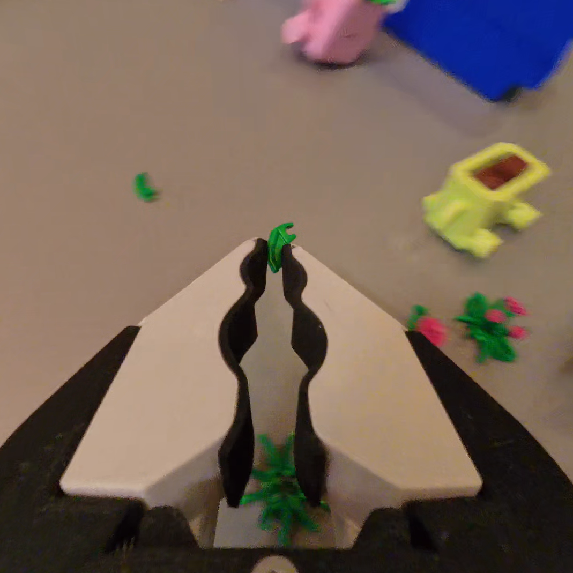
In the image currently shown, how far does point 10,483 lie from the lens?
0.064 m

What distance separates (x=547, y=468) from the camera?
2.66 inches

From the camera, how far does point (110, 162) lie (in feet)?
0.782

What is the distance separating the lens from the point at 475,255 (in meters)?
0.274

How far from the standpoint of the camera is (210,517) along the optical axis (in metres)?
0.166

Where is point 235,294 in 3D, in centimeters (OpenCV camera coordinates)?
(-1.3, 0.2, 10.6)

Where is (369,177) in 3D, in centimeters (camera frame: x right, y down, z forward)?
(5.6, -7.4, 29.4)

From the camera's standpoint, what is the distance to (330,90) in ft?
1.053

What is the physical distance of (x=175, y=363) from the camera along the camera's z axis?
8.6cm

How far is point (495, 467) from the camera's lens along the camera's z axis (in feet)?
0.222

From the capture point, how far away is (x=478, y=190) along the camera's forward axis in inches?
9.98
